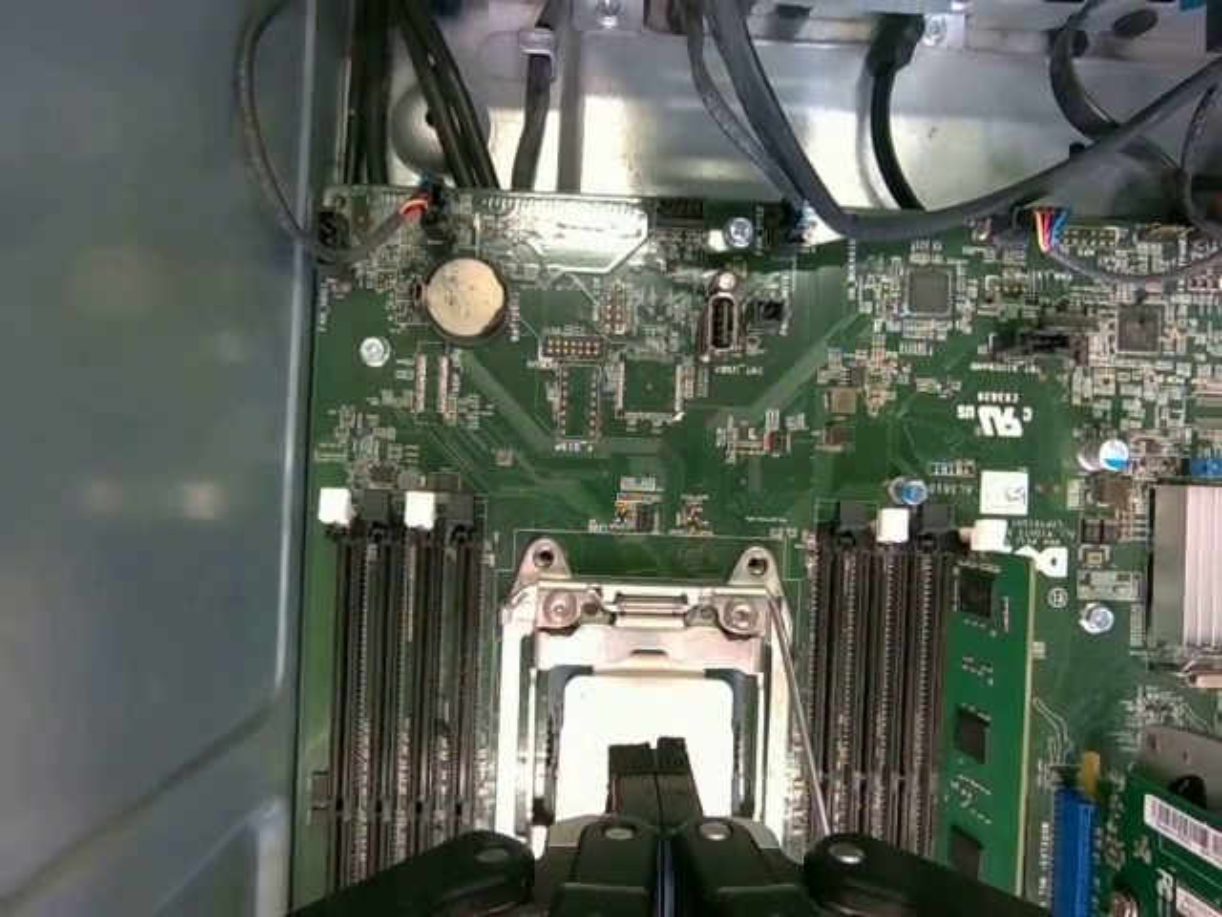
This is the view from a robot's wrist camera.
To put the cpu cover at (631, 652) at the round battery at (459, 298), which way in the frame must it move? Answer with up or down. up
Does the width of the round battery at (459, 298) exceed 11 mm? (yes/no) yes
Direction in the image for moving the cpu cover at (631, 652) to the green board at (631, 402)? Answer up or down. up
